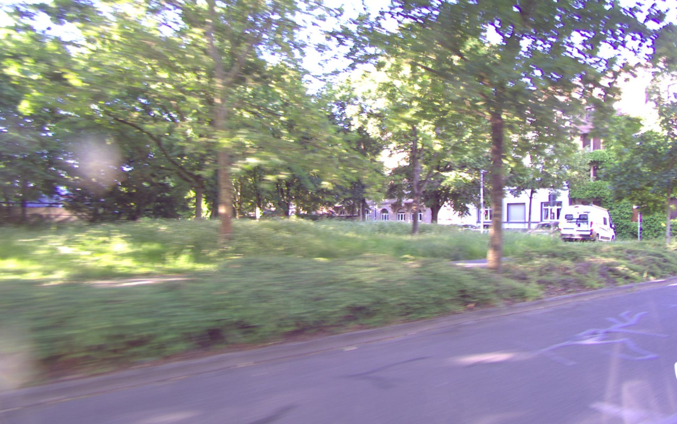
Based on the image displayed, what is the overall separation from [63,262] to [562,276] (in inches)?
447

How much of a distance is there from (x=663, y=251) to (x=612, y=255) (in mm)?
3132

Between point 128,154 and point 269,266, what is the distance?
838 inches

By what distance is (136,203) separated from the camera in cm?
2432

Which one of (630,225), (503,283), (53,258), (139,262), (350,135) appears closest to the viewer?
(503,283)

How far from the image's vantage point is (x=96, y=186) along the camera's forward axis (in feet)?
71.6

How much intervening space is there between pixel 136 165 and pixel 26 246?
12.7 metres

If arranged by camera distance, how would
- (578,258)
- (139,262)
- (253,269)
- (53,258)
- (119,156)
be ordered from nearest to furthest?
1. (253,269)
2. (53,258)
3. (139,262)
4. (578,258)
5. (119,156)

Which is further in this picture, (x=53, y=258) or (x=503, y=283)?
(x=53, y=258)

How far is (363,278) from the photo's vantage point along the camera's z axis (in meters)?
5.45

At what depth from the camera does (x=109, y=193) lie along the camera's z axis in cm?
2347

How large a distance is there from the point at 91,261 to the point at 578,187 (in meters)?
41.3

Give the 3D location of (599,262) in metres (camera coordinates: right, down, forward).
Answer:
(6.89, 1.29, 9.68)

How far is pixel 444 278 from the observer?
6.09 metres

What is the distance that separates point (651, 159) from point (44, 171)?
29.6 meters

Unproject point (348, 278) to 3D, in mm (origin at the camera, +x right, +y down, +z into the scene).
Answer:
(149, 940, 5413)

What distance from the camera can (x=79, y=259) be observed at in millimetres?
8799

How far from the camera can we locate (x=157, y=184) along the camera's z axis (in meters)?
23.4

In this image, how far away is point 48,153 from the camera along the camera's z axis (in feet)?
69.8

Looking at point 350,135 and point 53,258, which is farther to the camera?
point 350,135

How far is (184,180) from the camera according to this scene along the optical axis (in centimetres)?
1877

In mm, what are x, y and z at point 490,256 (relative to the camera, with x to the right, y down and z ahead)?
(3618, 1027, 8739)

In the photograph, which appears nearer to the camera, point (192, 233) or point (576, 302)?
point (576, 302)
